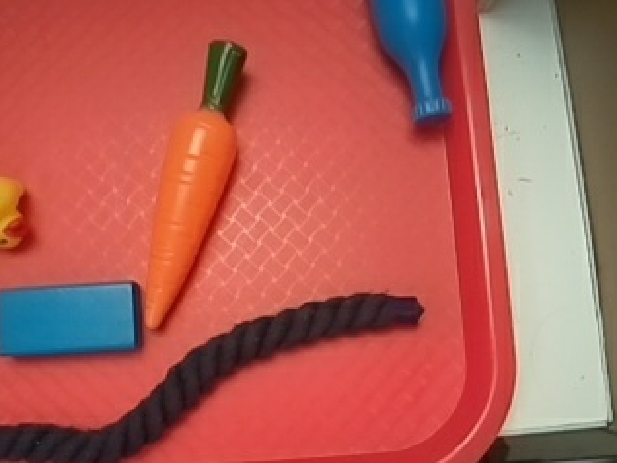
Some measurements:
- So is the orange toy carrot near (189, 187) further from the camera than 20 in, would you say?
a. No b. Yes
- a.
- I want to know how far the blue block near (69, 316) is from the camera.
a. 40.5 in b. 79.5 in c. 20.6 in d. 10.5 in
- d.
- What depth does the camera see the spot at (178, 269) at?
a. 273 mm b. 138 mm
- a.
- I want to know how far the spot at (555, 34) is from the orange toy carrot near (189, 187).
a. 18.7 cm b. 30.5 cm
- a.
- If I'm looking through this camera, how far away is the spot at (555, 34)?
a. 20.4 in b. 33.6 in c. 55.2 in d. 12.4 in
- d.
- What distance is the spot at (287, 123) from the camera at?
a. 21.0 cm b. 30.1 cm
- b.
